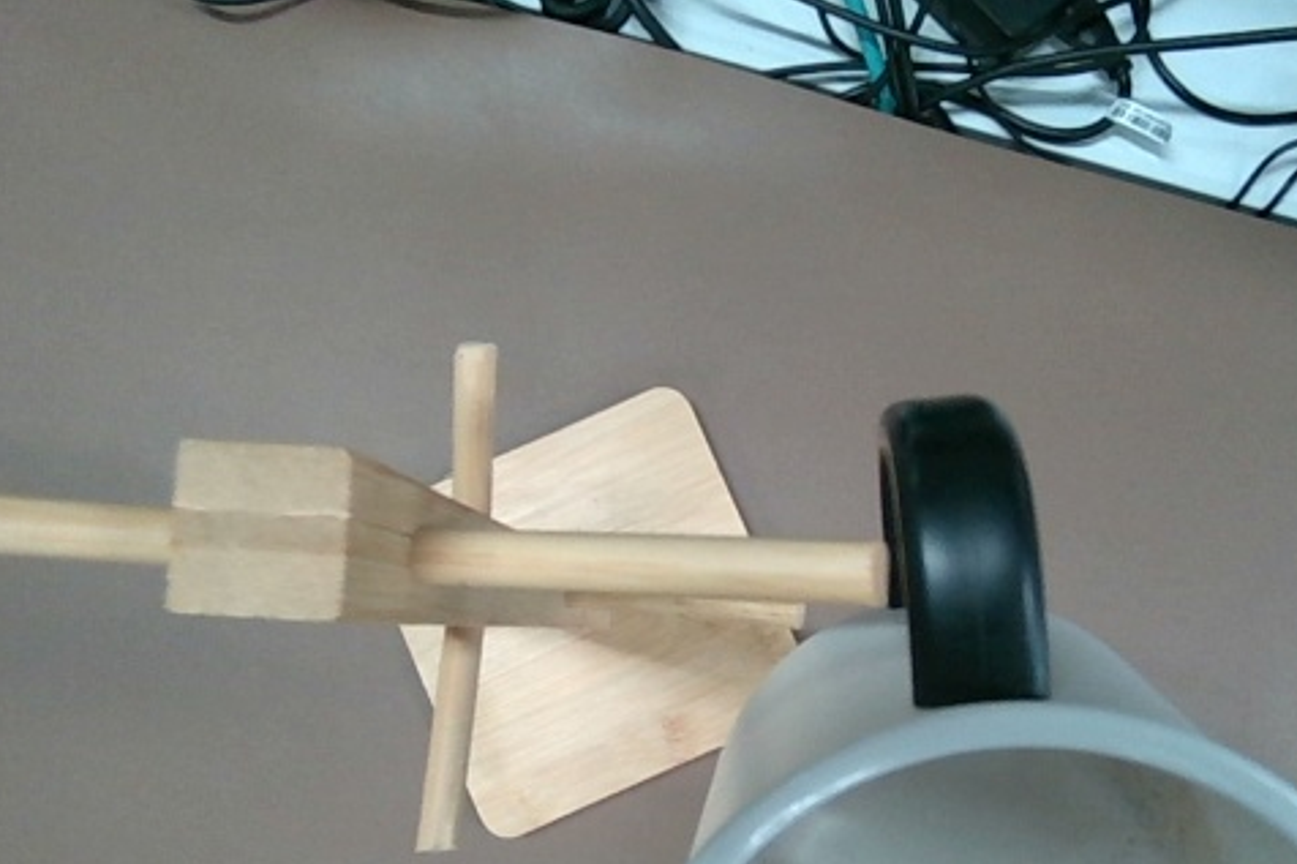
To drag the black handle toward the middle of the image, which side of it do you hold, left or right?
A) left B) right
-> A
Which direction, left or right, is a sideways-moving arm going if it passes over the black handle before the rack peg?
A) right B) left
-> B
